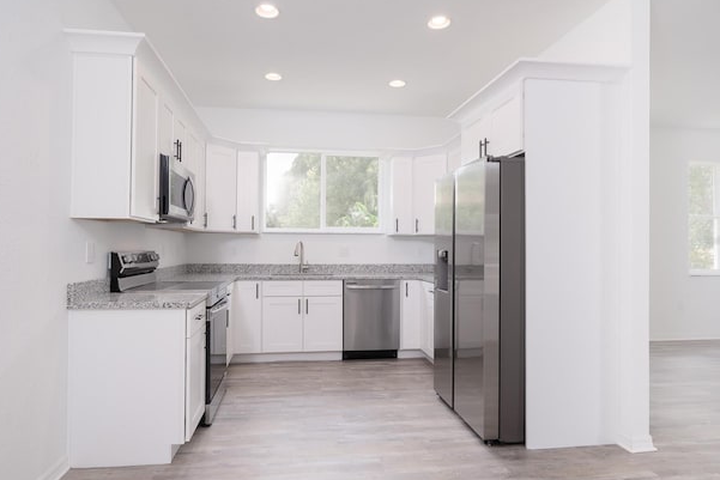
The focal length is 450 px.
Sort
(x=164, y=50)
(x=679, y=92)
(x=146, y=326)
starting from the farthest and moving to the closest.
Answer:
(x=679, y=92) → (x=164, y=50) → (x=146, y=326)

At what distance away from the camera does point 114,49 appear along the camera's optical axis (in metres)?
2.45

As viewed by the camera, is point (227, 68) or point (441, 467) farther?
point (227, 68)

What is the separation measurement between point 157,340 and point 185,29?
2.29 meters

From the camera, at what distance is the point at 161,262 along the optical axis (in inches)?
161

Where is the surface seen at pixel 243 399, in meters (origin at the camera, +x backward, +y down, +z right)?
(-3.54, 1.24, -0.90)

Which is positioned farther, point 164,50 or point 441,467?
point 164,50

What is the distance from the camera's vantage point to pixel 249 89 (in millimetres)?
4620

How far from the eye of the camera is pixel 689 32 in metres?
3.33

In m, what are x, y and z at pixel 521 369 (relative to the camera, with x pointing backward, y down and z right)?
(-2.71, 0.78, 0.97)

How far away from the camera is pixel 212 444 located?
2724mm

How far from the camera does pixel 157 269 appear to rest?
13.0 feet

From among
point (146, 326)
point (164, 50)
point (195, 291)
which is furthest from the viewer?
point (164, 50)

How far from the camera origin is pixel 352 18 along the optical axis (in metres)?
3.19

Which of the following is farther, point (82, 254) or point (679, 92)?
point (679, 92)

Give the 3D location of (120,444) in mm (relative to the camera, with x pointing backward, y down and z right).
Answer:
(-2404, 1079, -1261)

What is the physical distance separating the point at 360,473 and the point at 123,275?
1.92 metres

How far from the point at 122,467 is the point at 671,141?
6822 mm

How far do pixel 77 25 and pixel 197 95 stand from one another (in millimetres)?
2328

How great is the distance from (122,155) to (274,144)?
2.93 m

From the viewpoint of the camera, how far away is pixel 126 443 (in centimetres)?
241

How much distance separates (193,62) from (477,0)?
8.00ft

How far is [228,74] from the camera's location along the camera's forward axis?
4234 millimetres
